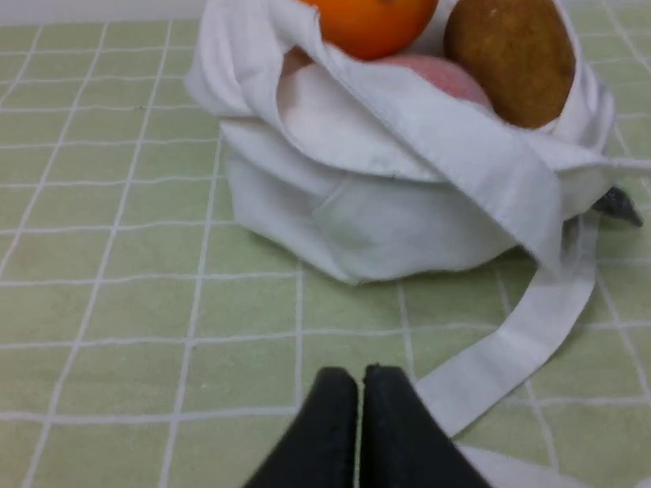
(1) What's the camera's distance to the straps @ 515,343 (centimeters)? Don't guess: give none if it isn't shown.
Solution: The straps @ 515,343 sit about 30.5 cm away.
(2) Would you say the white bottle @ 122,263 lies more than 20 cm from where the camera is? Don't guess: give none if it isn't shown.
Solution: none
